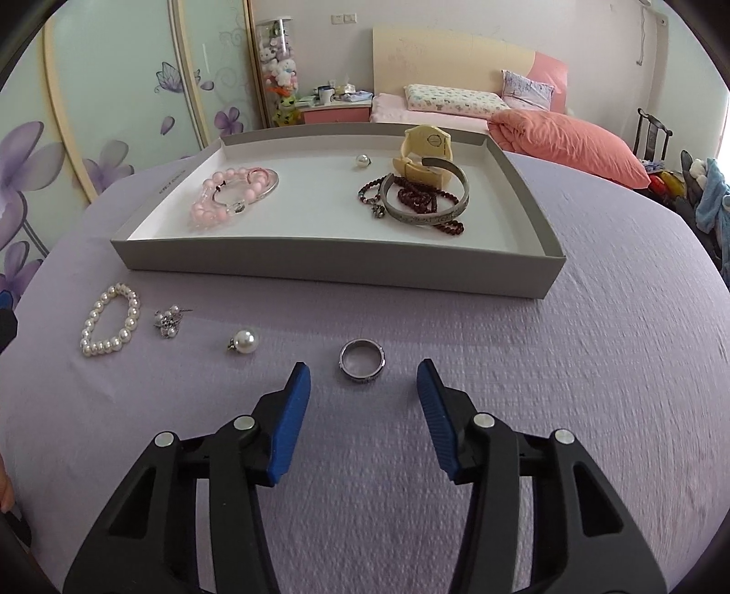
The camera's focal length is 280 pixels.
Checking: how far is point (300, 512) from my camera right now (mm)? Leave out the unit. 87
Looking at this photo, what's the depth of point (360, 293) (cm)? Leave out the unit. 15.6
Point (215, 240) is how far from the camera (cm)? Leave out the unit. 14.1
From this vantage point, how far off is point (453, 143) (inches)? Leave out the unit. 10.3
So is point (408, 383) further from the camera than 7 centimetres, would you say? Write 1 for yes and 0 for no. 1
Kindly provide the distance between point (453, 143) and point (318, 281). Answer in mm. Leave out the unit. 222
